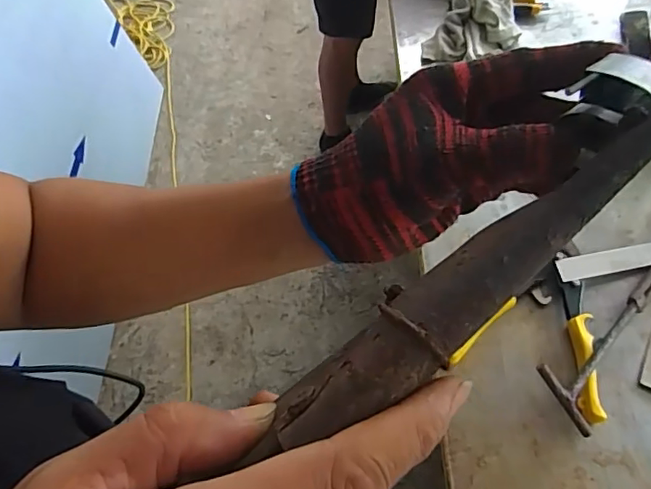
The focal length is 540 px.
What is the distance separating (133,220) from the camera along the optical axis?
33.4 cm

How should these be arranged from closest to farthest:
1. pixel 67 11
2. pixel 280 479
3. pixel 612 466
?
pixel 280 479, pixel 612 466, pixel 67 11

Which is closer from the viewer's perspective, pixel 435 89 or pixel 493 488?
pixel 435 89

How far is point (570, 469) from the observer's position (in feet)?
1.596

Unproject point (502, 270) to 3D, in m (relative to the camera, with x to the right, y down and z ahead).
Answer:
(0.052, 0.008, 0.157)

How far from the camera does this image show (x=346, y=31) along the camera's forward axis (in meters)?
1.269

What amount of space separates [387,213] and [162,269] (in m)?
0.143

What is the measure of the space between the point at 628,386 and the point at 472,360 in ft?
0.495

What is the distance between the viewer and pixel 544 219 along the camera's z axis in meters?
0.161

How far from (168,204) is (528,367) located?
39.4 cm

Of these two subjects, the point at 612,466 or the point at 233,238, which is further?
the point at 612,466

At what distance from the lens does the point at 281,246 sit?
306 millimetres

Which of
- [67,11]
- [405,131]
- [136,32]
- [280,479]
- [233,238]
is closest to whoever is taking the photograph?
[280,479]

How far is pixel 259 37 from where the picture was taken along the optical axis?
2037mm

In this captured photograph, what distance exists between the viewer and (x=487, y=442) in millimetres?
508

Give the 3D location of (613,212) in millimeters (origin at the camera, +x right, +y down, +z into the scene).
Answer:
(339, -38, 622)

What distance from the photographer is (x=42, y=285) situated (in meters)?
0.363

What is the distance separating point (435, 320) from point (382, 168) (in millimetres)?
120

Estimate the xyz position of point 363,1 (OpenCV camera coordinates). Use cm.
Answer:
(8.6, -53.5, 119.7)

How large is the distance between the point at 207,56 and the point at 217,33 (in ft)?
0.408

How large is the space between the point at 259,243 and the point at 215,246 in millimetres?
27

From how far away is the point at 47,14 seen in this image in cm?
146.5

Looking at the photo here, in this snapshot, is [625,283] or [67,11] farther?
[67,11]
